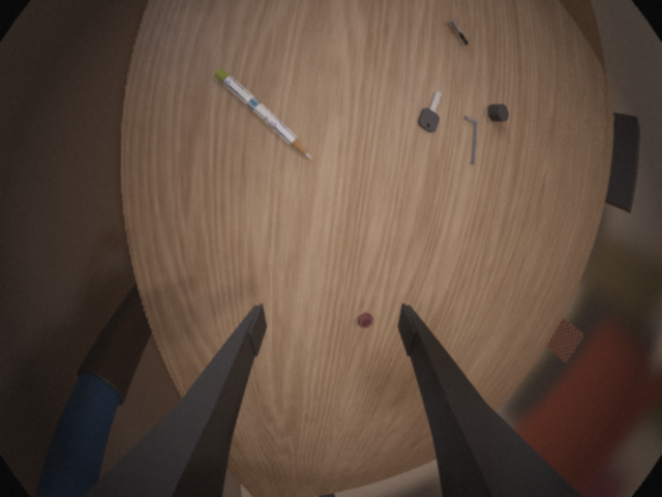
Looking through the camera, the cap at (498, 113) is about 19.5 centimeters away.
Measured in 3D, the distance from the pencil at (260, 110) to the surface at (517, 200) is 34.3 centimeters.
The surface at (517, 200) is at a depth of 27.1 centimeters.
